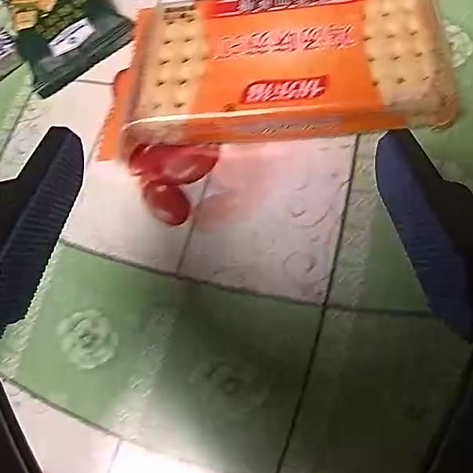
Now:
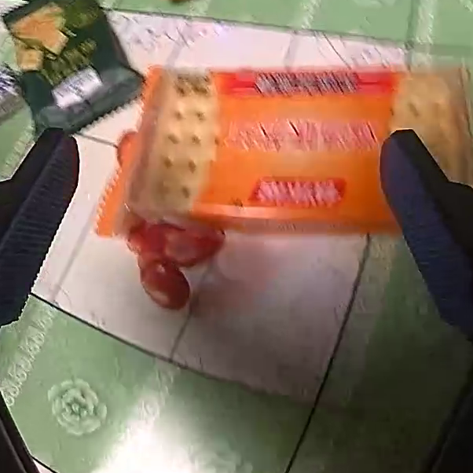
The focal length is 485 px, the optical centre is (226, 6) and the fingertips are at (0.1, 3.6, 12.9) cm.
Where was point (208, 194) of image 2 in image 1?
[200, 104]
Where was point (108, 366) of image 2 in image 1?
[117, 291]
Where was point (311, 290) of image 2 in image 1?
[308, 190]
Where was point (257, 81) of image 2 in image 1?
[239, 2]
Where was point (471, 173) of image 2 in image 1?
[446, 65]
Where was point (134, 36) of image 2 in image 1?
out of view
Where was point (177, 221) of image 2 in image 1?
[173, 137]
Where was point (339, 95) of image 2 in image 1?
[314, 5]
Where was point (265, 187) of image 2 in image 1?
[253, 90]
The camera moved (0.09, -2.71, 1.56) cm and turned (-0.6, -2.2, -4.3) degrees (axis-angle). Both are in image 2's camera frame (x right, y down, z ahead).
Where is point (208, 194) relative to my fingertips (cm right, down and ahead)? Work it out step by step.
In image 1: (200, 104)
Lens distortion: too large to triangulate
Estimated depth ≈ 13.6 cm
Right of the camera ≈ -0.5 cm
Down from the camera ≈ 5.6 cm
Offset = (right, down, depth) − fingertips = (-0.5, 5.6, 13.6) − (0.1, 3.6, 12.9) = (-0.6, 2.0, 0.7) cm
Is that point where the fingertips would close? no
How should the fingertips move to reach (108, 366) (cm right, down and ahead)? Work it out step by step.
In image 1: (117, 291)
Lens distortion: too large to triangulate
Estimated depth ≈ 11.9 cm
Right of the camera ≈ -3.7 cm
Down from the camera ≈ 11.4 cm
Offset = (right, down, depth) − fingertips = (-3.7, 11.4, 11.9) − (0.1, 3.6, 12.9) = (-3.8, 7.8, -1.0) cm
Is that point where the fingertips would close? no
